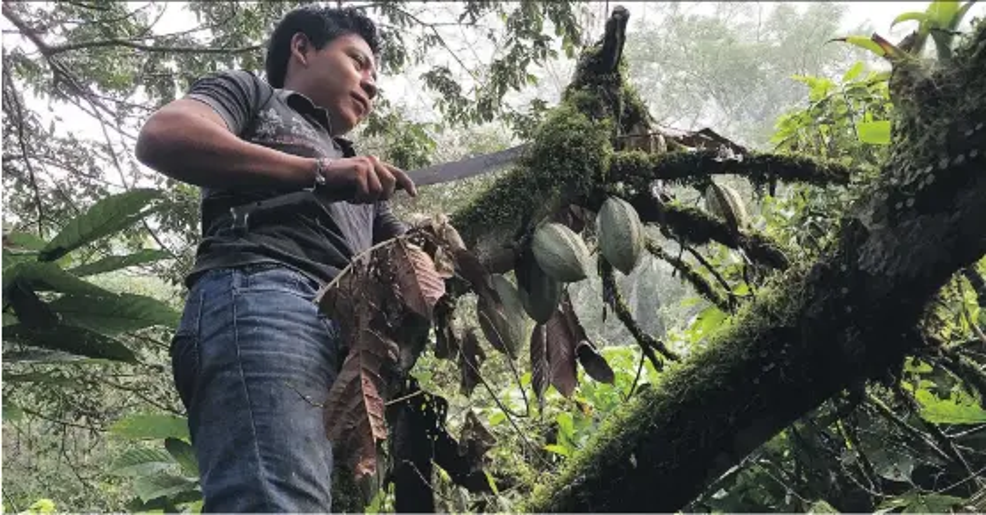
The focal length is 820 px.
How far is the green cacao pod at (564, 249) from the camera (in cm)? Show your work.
Opposite edges: (560, 223), (561, 282)
Real size ≈ 9.5 cm
Size in pixels = √((561 − 560)² + (282 − 223)²) = 59 px
Distance = focal length × real size ÷ size in pixels = 820 × 9.5 ÷ 59 = 132.0 cm
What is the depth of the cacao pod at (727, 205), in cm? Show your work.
Opposite edges: (705, 193), (749, 221)
Real size ≈ 9.3 cm
Size in pixels = √((749 − 705)² + (221 − 193)²) = 52 px
Distance = focal length × real size ÷ size in pixels = 820 × 9.3 ÷ 52 = 146.7 cm
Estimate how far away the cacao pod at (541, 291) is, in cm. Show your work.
Opposite edges: (514, 266), (555, 310)
Real size ≈ 10.2 cm
Size in pixels = √((555 − 514)² + (310 − 266)²) = 60 px
Distance = focal length × real size ÷ size in pixels = 820 × 10.2 ÷ 60 = 139.4 cm
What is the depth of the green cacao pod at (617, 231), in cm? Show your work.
Opposite edges: (618, 197), (621, 273)
Real size ≈ 12.4 cm
Size in pixels = √((621 − 618)² + (273 − 197)²) = 76 px
Distance = focal length × real size ÷ size in pixels = 820 × 12.4 ÷ 76 = 133.8 cm
